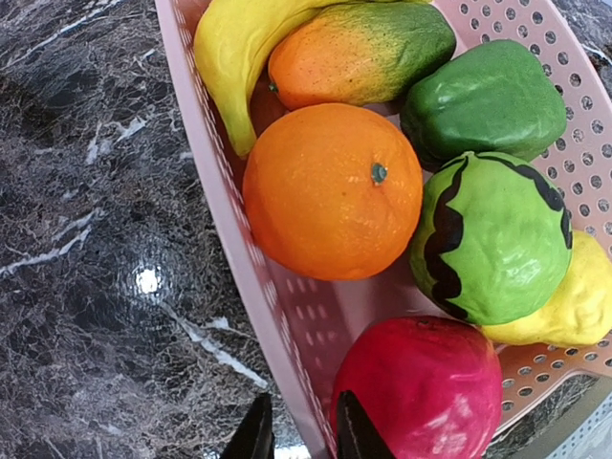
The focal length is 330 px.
spatial distance the surface at (206, 93) to the surface at (299, 213): 68 millimeters
spatial distance the surface at (414, 402) to the surface at (387, 135): 95 millimeters
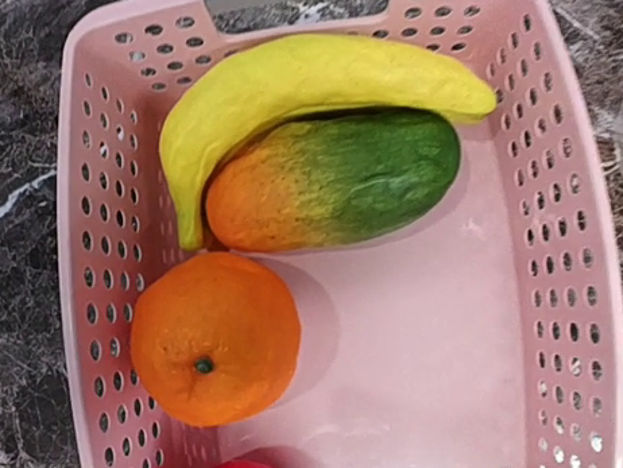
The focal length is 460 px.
spatial distance the surface at (510, 440) to the surface at (517, 161): 145 millimeters
spatial distance the surface at (550, 211) to the surface at (131, 142): 209 millimeters
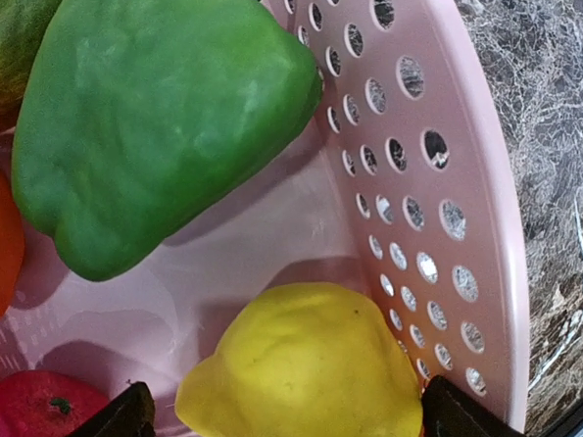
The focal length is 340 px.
spatial distance the surface at (22, 271) to the surface at (462, 184): 163 millimeters
spatial distance the surface at (429, 383) to the surface at (91, 137): 112 millimeters
